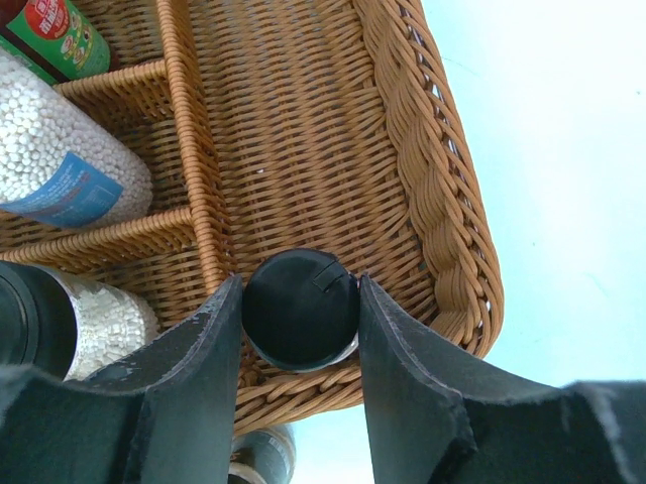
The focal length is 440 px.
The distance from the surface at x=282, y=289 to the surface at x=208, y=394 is 6 cm.
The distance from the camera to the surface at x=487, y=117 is 27 cm.
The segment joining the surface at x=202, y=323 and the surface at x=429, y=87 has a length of 17 cm.
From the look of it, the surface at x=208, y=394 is 8 cm from the camera.
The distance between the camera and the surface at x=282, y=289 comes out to 14 cm.
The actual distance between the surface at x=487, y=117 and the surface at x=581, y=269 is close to 11 cm.
